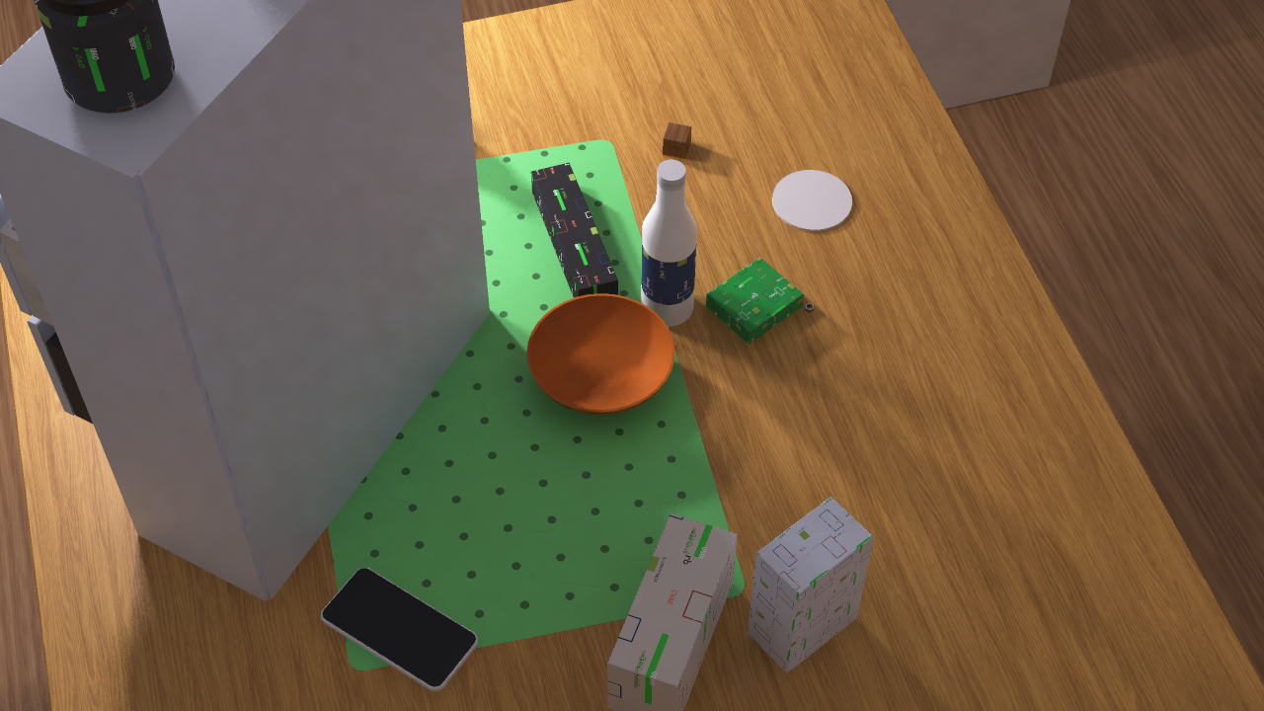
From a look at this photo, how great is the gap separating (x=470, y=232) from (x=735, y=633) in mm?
509

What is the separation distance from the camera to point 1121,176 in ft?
10.570

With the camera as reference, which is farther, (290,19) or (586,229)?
(586,229)

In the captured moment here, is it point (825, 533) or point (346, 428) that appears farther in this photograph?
point (346, 428)

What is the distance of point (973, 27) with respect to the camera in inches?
124.52

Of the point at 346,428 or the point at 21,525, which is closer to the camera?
the point at 346,428

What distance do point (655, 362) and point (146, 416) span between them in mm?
598

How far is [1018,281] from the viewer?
2.161 m

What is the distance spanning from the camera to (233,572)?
74.35 inches

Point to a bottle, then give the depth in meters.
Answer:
(670, 248), 2.008 meters

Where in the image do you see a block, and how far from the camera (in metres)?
(676, 140), 2.254 metres

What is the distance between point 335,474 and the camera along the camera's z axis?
6.308 feet

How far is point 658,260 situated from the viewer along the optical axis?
2.028 metres

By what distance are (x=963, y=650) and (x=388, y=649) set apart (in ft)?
1.901

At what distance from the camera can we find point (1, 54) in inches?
133.51

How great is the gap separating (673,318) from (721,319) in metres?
0.057

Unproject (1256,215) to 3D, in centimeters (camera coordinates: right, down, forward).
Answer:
(106.7, -23.9, 316.8)

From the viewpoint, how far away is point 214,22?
148.9 cm

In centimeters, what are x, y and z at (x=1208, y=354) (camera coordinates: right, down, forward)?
(93.0, -0.2, 299.1)
